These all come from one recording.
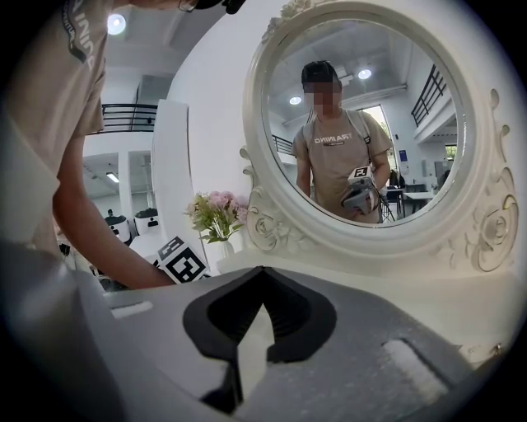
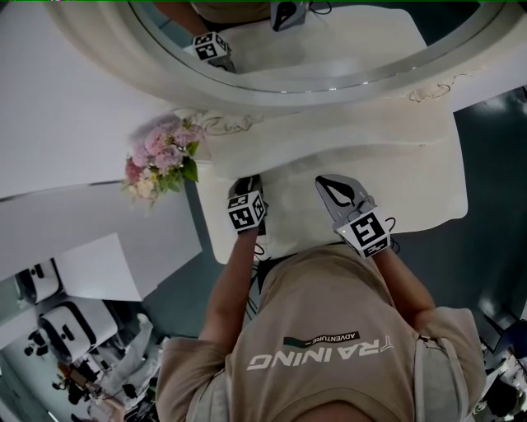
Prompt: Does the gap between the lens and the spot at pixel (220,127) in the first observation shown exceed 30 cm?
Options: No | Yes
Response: Yes

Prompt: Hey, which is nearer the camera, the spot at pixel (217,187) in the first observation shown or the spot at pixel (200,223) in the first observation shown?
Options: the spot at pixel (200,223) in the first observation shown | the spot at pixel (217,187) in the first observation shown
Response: the spot at pixel (200,223) in the first observation shown

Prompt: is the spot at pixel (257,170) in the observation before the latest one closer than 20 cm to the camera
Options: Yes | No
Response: No

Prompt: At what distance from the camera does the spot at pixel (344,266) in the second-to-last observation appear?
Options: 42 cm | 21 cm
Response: 21 cm

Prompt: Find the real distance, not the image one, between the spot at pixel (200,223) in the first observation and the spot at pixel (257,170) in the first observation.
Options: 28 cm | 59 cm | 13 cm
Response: 28 cm

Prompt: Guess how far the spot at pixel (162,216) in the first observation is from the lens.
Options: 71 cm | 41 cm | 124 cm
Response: 71 cm

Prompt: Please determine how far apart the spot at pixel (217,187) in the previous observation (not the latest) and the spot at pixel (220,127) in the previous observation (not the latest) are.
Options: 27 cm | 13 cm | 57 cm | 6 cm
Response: 27 cm

